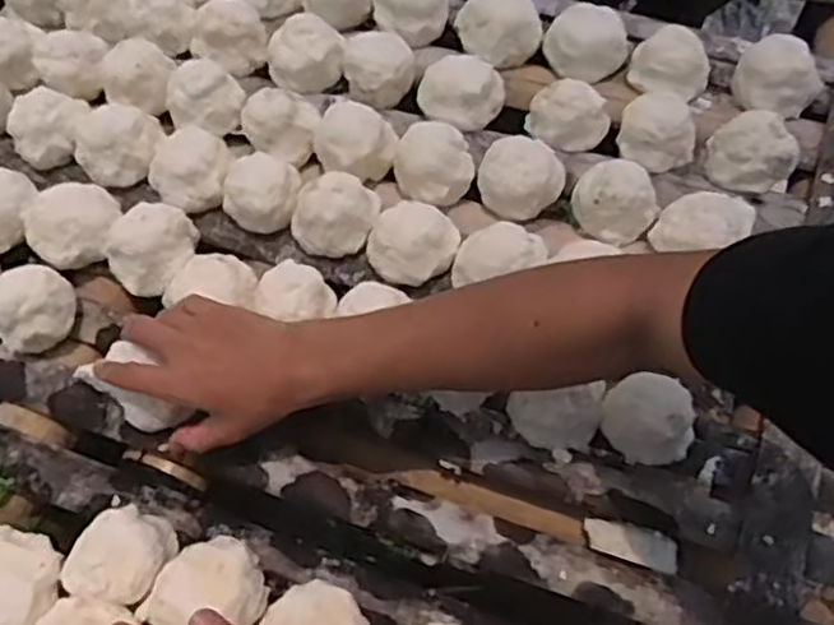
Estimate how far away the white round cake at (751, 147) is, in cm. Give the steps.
Endpoints: (705, 154), (800, 154)
Physical span ≈ 7.9 cm
Apparent span = 800 − 705 = 95 px
Focal length ≈ 840 px
Depth = focal length × physical span ÷ apparent span = 840 × 7.9 ÷ 95 = 69.9 cm
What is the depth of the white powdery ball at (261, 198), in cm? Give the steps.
Endpoints: (260, 152), (260, 234)
Physical span ≈ 7.1 cm
Apparent span = 234 − 152 = 82 px
Depth = focal length × physical span ÷ apparent span = 840 × 7.1 ÷ 82 = 72.7 cm
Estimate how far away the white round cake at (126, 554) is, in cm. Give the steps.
Endpoints: (137, 506), (71, 595)
Physical span ≈ 7.9 cm
Apparent span = √((137 − 71)² + (595 − 506)²) = 111 px
Depth = focal length × physical span ÷ apparent span = 840 × 7.9 ÷ 111 = 59.8 cm
